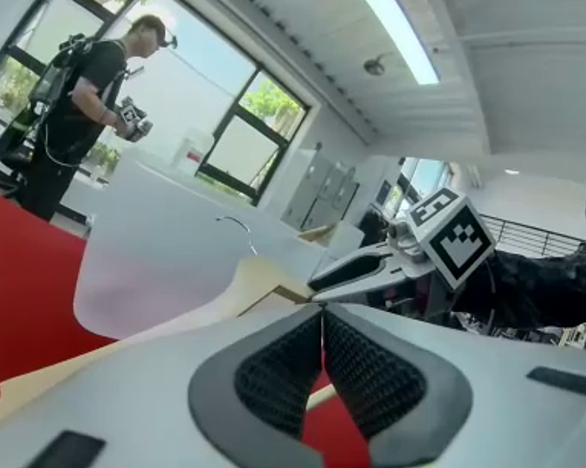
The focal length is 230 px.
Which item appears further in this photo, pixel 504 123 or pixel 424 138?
pixel 424 138

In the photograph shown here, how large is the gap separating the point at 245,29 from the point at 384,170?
3.308m

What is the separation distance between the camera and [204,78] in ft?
7.772

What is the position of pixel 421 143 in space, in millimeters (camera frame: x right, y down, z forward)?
(1857, -1277, 2834)

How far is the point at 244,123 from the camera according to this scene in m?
2.788

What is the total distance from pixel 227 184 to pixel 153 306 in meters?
2.894

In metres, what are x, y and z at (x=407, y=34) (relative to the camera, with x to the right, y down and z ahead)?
(0.794, -1.400, 1.123)

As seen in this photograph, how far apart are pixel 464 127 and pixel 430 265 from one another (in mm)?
3104

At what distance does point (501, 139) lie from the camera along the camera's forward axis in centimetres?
196.6

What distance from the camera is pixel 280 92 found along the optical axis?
112.31 inches

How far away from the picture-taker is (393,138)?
10.663 feet

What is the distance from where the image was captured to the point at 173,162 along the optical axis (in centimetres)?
201.8

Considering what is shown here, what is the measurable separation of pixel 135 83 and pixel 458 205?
311.7cm

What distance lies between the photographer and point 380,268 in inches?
9.32

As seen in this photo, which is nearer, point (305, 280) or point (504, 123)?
point (305, 280)

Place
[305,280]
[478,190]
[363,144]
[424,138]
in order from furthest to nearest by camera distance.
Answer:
[478,190] → [363,144] → [424,138] → [305,280]

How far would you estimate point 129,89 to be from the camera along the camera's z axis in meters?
2.013

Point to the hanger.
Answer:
[265,280]
